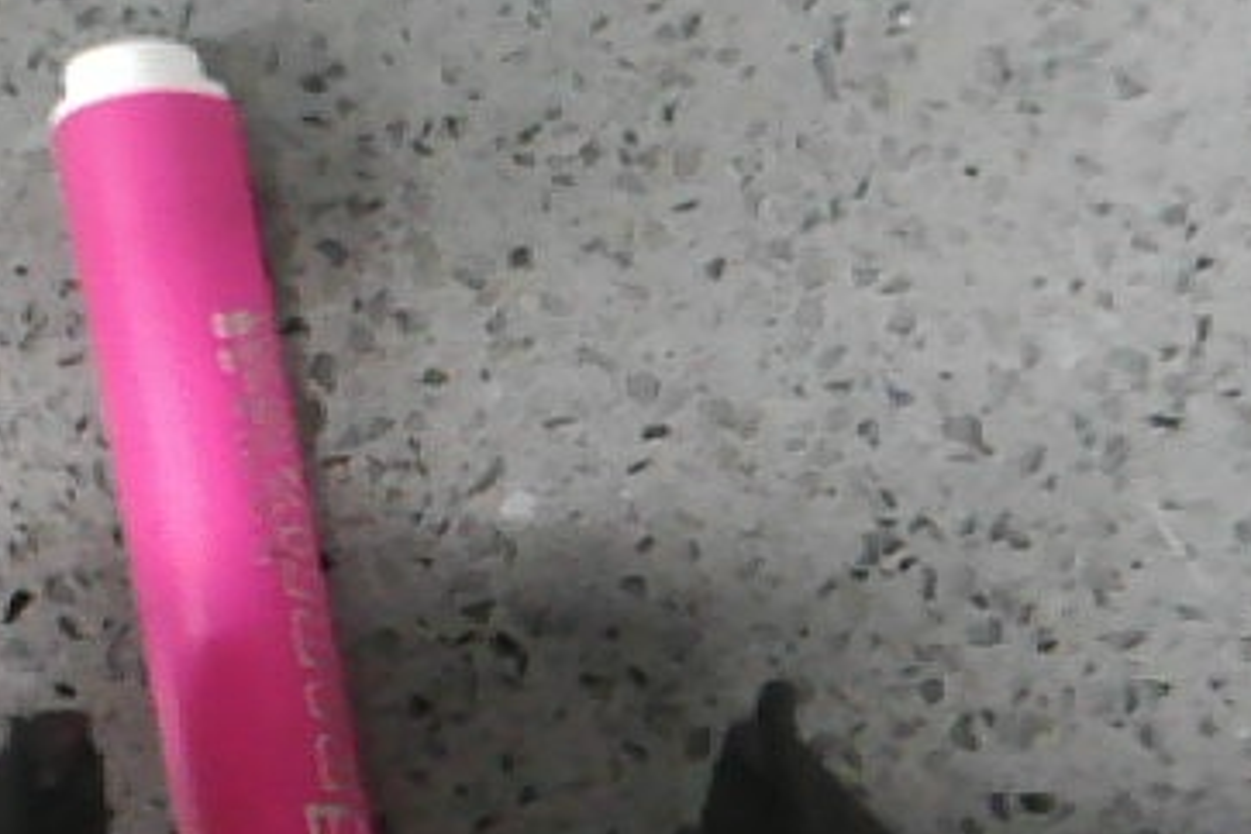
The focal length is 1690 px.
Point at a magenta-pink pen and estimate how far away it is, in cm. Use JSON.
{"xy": [149, 139], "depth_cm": 13.6}
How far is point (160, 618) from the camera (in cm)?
13.6
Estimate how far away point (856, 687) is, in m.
0.148
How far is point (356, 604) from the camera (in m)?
0.147
